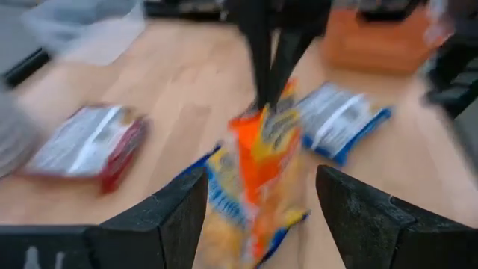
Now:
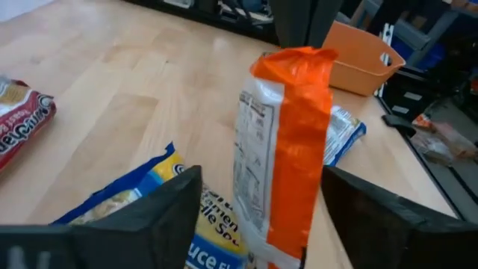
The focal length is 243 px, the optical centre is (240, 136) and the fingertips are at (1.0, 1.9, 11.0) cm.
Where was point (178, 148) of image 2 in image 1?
[225, 143]
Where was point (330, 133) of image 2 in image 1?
[342, 124]
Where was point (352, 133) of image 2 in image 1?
[370, 120]
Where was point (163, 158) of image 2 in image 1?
[213, 154]
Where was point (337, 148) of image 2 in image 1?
[350, 136]
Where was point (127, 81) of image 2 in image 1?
[189, 95]
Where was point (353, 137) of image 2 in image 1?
[372, 123]
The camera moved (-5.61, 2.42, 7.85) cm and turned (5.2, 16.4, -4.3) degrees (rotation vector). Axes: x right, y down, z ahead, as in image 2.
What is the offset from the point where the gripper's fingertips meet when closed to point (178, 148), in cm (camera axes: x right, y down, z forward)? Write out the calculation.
Same point in image 1: (225, 143)
Lens distortion: small
Without the rotation = (225, 143) rotated by (-5.2, -16.4, 4.3) degrees = (150, 162)
Disparity in x = 150 − 178 = -28 px
Pixels from centre = 150 − 240 = -90 px
Depth = (focal length × move right − pixels from centre × move ahead) / disparity = (243 × (-5.61) − (-90) × 7.85) / (-28) = (-1363.23 − (-706.5)) / (-28) = -656.73 / (-28) = 23.5 cm
Right of the camera = (x − centre x) × depth / focal length = (178 − 240) × 23.5 / 243 = -6.0 cm
Down from the camera = (y − centre y) × depth / focal length = (148 − 136) × 23.5 / 243 = 1.2 cm
Offset = (right, down, depth) − fingertips = (-6.0, 1.2, 23.5) − (1.0, 1.9, 11.0) = (-7.0, -0.7, 12.5) cm
Between the fingers? no
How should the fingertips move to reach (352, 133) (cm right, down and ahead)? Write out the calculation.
Same point in image 1: (370, 120)
Lens distortion: small
Without the rotation = (370, 120) rotated by (-5.2, -16.4, 4.3) degrees = (290, 149)
Disparity in x = 290 − 352 = -62 px
Pixels from centre = 290 − 240 = 50 px
Depth = (focal length × move right − pixels from centre × move ahead) / disparity = (243 × (-5.61) − 50 × 7.85) / (-62) = (-1363.23 − 392.5) / (-62) = -1755.73 / (-62) = 28.3 cm
Right of the camera = (x − centre x) × depth / focal length = (352 − 240) × 28.3 / 243 = 13.0 cm
Down from the camera = (y − centre y) × depth / focal length = (133 − 136) × 28.3 / 243 = -0.3 cm
Offset = (right, down, depth) − fingertips = (13.0, -0.3, 28.3) − (1.0, 1.9, 11.0) = (12.0, -2.2, 17.3) cm
Between the fingers? no
